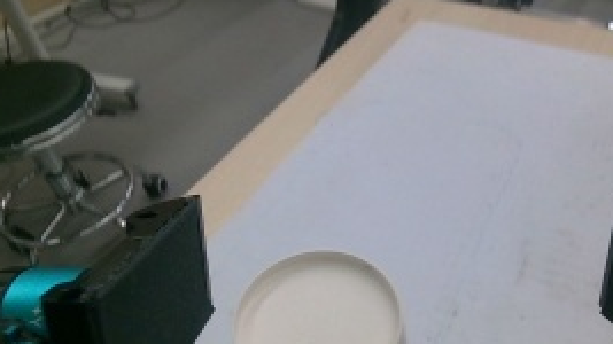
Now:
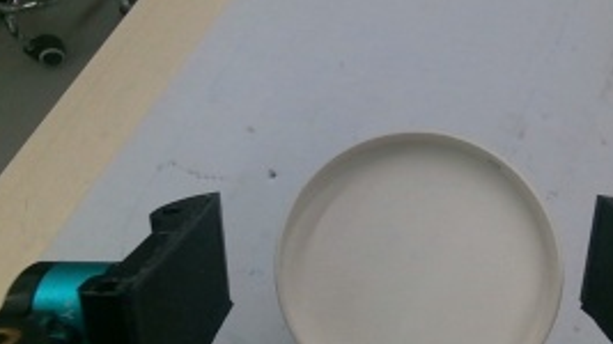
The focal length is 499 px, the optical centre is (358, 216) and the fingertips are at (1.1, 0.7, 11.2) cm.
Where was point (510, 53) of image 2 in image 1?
[442, 253]
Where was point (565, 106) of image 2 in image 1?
[489, 291]
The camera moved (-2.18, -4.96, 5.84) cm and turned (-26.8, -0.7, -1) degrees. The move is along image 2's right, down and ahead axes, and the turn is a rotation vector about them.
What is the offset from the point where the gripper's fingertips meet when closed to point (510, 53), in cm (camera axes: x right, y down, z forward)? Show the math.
In image 1: (442, 253)
Lens distortion: small
Without the rotation = (442, 253) rotated by (26.8, 0.7, 1) degrees = (457, 10)
Shift in x = 457 − 510 = -53 px
Pixels from centre = 457 − 358 = 99 px
Depth = (focal length × move right − pixels from centre × move ahead) / shift = (499 × (-2.18) − 99 × 5.84) / (-53) = (-1087.82 − 578.16) / (-53) = -1665.98 / (-53) = 31.4 cm
Right of the camera = (x − centre x) × depth / focal length = (510 − 358) × 31.4 / 499 = 9.6 cm
Down from the camera = (y − centre y) × depth / focal length = (53 − 216) × 31.4 / 499 = -10.3 cm
Offset = (right, down, depth) − fingertips = (9.6, -10.3, 31.4) − (1.1, 0.7, 11.2) = (8.5, -11.0, 20.2) cm
Would the fingertips close on that exact spot? no
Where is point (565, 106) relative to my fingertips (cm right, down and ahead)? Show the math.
In image 1: (489, 291)
Lens distortion: small
Without the rotation = (489, 291) rotated by (26.8, 0.7, 1) degrees = (502, 54)
Shift in x = 502 − 565 = -63 px
Pixels from centre = 502 − 358 = 144 px
Depth = (focal length × move right − pixels from centre × move ahead) / shift = (499 × (-2.18) − 144 × 5.84) / (-63) = (-1087.82 − 840.96) / (-63) = -1928.78 / (-63) = 30.6 cm
Right of the camera = (x − centre x) × depth / focal length = (565 − 358) × 30.6 / 499 = 12.7 cm
Down from the camera = (y − centre y) × depth / focal length = (106 − 216) × 30.6 / 499 = -6.7 cm
Offset = (right, down, depth) − fingertips = (12.7, -6.7, 30.6) − (1.1, 0.7, 11.2) = (11.6, -7.4, 19.4) cm
Would the fingertips close on that exact spot? no
